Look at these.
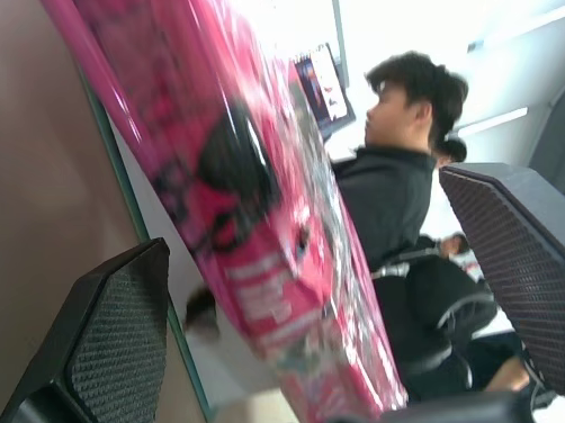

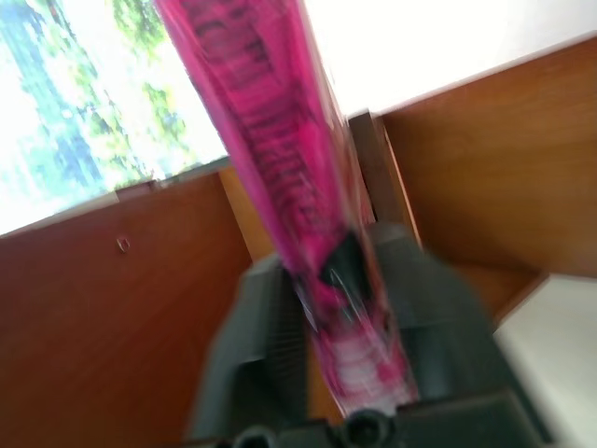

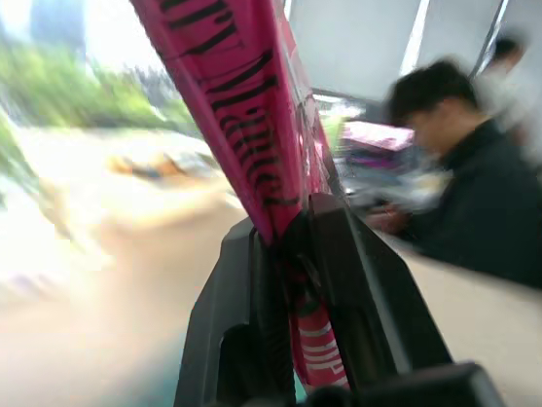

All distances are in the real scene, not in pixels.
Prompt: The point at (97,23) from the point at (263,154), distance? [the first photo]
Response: roughly 33 mm

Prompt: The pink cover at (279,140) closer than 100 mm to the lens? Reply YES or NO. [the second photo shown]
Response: YES

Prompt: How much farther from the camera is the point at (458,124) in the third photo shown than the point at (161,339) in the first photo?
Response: 810 mm

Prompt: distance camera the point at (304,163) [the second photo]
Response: roughly 65 mm

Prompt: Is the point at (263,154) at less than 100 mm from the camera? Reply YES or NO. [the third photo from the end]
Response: YES

